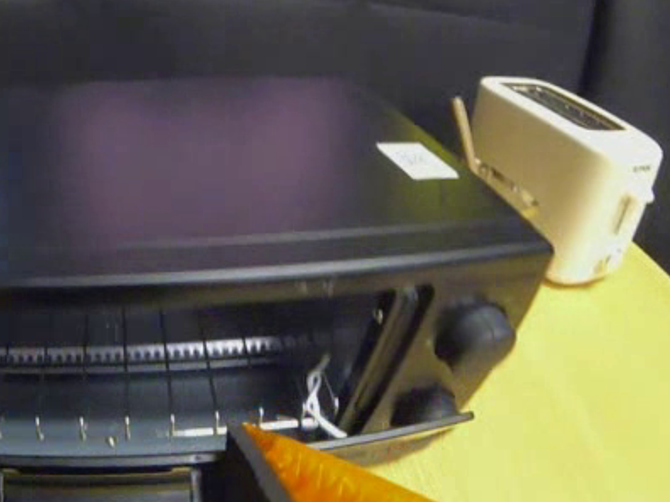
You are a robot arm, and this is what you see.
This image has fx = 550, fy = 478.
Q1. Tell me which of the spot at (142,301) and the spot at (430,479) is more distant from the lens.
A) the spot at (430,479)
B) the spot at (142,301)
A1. A

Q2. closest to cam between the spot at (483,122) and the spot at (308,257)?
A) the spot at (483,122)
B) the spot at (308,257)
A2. B

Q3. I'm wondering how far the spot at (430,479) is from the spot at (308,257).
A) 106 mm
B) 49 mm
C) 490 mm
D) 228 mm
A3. D

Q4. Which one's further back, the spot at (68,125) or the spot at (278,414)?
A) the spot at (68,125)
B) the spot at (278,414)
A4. B

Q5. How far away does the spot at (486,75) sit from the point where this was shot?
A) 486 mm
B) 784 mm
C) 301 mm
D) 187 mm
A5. B

